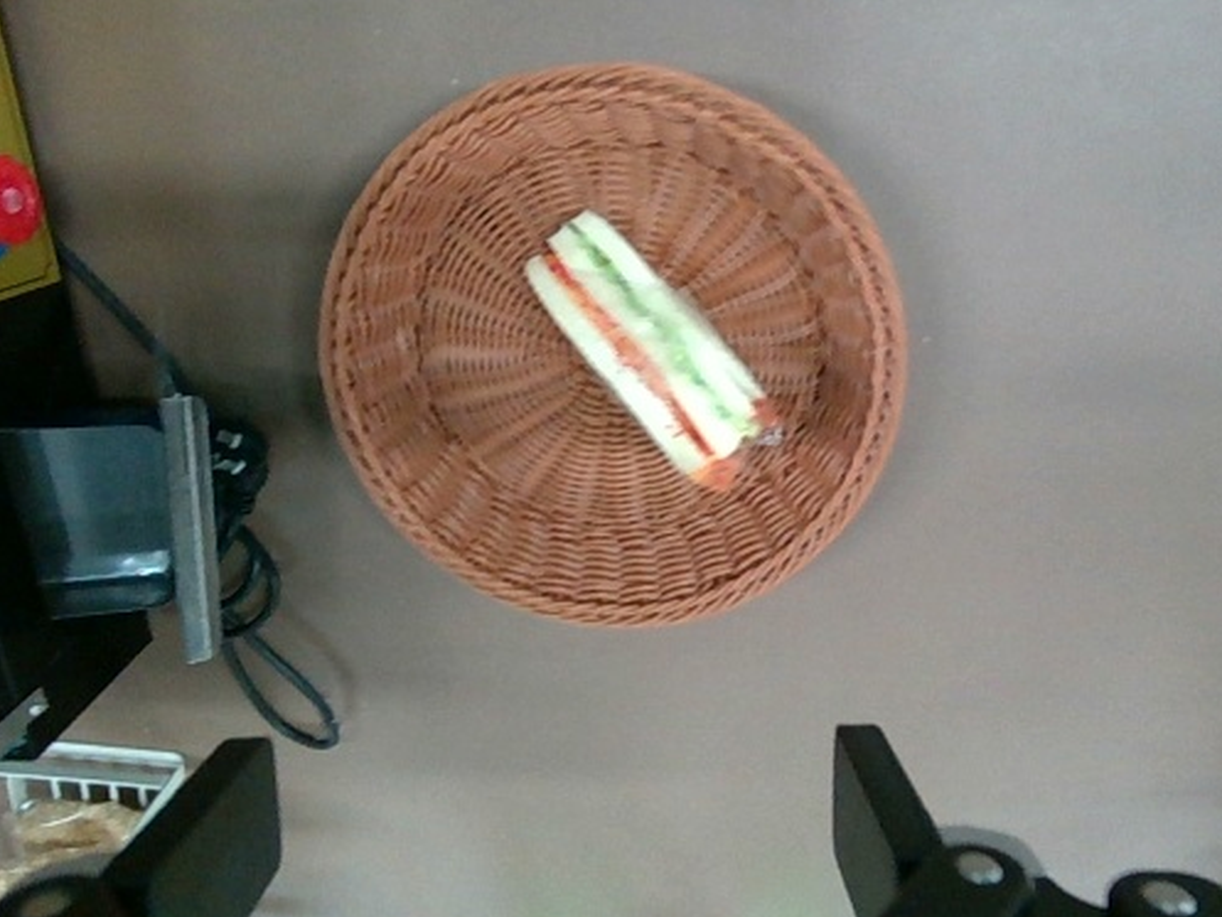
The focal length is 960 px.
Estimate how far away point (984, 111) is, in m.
0.48
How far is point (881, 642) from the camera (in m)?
0.59
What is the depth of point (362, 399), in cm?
49.5
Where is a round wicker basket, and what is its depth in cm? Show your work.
Pixel: (406, 433)
Edge pixels: (320, 345), (906, 345)
Size in the image = 906 - 320 = 586 px
Real size ≈ 29.2 cm
Depth = focal length · real size / size in the image = 960 · 29.2 / 586 = 47.8 cm
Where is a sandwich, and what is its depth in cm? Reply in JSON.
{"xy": [647, 347], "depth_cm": 43.8}
